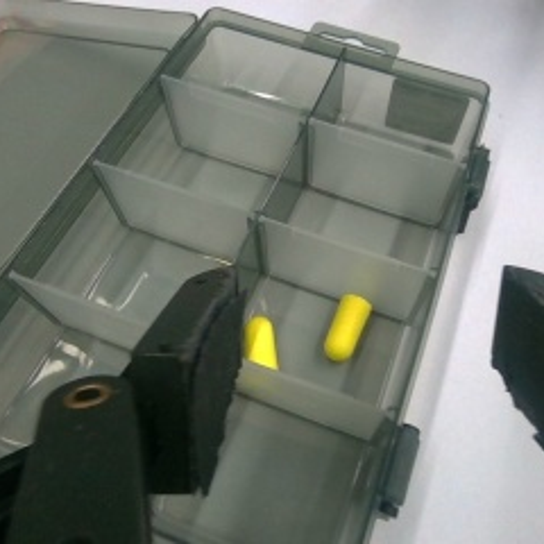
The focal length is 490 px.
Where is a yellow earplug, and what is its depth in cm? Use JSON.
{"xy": [354, 309], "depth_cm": 18.5}
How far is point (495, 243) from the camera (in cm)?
21.9
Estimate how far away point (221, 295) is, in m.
0.089
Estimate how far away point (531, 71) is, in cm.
27.5
